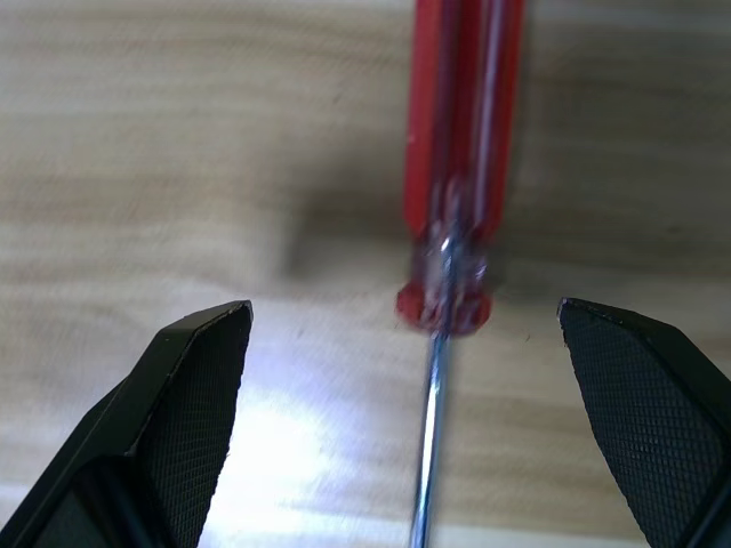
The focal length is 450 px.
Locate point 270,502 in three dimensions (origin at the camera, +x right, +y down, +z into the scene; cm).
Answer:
(-2.7, 6.6, 12.9)

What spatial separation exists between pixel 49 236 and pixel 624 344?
14.0 cm

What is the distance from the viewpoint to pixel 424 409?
12.2 cm

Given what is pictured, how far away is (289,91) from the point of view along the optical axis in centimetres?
11.2

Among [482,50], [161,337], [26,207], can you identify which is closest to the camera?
[161,337]

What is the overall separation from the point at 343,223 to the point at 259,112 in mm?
35

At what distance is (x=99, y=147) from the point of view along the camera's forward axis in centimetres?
11.7

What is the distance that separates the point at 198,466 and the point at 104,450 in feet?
0.063

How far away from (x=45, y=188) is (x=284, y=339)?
2.99 inches

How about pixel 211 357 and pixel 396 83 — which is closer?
pixel 211 357

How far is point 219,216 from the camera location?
118 mm

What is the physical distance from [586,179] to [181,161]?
0.103 metres

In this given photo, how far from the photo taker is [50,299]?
12.5 centimetres

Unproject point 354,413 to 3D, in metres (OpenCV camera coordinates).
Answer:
(-0.002, 0.039, 0.125)

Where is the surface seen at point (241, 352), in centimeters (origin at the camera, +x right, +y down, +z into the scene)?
(-2.6, 1.6, 9.5)

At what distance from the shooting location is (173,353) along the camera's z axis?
0.069 metres

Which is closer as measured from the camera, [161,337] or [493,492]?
[161,337]

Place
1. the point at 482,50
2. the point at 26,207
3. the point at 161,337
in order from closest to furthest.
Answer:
the point at 161,337 < the point at 482,50 < the point at 26,207

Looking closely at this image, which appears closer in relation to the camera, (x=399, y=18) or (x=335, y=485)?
(x=399, y=18)

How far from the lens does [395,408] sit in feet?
0.405

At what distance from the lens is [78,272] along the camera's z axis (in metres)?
0.123

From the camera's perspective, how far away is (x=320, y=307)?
0.121 m

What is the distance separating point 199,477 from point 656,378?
7.4cm
